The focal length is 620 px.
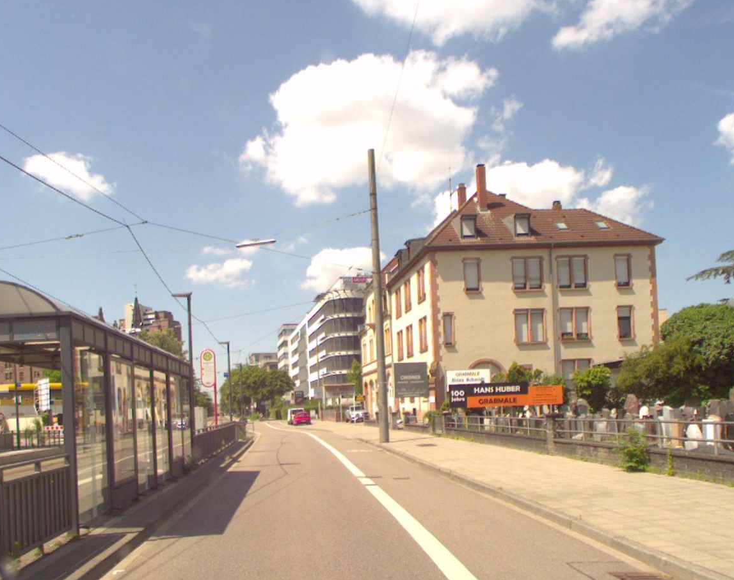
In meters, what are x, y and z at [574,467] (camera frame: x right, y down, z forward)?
(4.24, 3.65, 12.98)

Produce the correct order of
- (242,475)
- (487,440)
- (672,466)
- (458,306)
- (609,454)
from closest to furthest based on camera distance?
(672,466), (609,454), (242,475), (487,440), (458,306)

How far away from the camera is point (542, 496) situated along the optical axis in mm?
9533

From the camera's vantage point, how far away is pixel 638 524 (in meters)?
7.33

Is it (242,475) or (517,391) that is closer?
(242,475)

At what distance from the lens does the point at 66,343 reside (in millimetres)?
6893

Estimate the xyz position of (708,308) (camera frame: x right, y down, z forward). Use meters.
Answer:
(14.11, 0.99, 28.28)

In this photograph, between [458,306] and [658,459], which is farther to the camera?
[458,306]

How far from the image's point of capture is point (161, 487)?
1056cm

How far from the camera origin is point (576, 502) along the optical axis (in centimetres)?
893

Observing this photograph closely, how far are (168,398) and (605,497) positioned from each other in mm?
8134

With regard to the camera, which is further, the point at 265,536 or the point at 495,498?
the point at 495,498

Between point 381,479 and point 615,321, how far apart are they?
3323cm

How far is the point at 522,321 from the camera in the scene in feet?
137

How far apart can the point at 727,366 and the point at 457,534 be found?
23.5 m

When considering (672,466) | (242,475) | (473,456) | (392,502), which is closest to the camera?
(392,502)

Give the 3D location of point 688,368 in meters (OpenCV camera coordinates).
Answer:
(13.15, 3.40, 27.46)

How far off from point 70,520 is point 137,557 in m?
1.00

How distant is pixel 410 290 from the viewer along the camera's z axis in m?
47.0

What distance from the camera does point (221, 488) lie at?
11.8 metres

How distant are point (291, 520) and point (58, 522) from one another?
3.14 metres

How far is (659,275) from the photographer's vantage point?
43542mm

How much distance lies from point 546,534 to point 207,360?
17.4 m
